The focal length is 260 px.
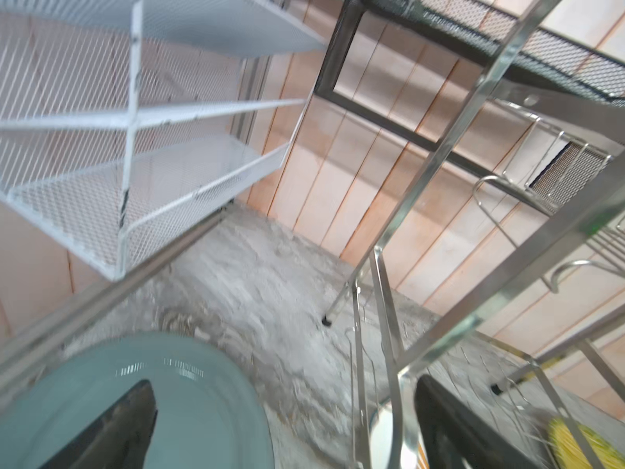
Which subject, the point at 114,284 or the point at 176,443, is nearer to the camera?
the point at 176,443

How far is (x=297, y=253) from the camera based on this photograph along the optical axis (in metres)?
0.51

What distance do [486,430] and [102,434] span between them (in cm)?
10.0

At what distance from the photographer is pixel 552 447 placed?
15.88 inches

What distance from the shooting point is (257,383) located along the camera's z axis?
29.8cm

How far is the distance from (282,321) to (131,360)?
0.628 ft

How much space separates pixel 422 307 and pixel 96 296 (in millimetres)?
548

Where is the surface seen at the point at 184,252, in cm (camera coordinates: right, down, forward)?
(-20.1, 2.7, 39.1)

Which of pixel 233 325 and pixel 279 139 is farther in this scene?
pixel 279 139

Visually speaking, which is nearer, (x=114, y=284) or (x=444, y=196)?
(x=114, y=284)

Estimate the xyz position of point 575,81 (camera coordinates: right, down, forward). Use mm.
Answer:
(264, -145, 300)

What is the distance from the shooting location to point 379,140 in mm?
478

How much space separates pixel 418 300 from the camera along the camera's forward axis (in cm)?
58.9

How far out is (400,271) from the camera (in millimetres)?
572

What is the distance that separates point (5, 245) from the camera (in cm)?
22.8

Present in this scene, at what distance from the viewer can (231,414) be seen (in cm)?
25.8

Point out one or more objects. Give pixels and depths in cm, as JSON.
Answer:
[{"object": "glossy grey plate", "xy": [201, 405], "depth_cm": 24.6}]

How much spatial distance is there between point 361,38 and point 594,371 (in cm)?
71.3
